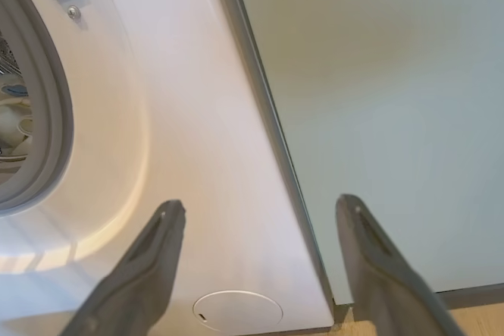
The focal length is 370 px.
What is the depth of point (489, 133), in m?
0.285
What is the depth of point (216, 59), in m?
0.255
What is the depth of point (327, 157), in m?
0.305
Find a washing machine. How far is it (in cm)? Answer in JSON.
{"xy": [172, 115], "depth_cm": 28.7}
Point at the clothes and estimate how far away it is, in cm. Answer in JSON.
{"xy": [4, 111], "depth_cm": 49.9}
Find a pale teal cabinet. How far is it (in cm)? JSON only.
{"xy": [498, 79], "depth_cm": 25.7}
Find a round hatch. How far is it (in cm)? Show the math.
Position in the image: (237, 311)
Endpoints: (193, 312), (282, 312)
Size in the image = 282 - 193 = 89 px
True size ≈ 11.3 cm
Distance = focal length × true size / size in the image = 370 × 11.3 / 89 = 47.0 cm
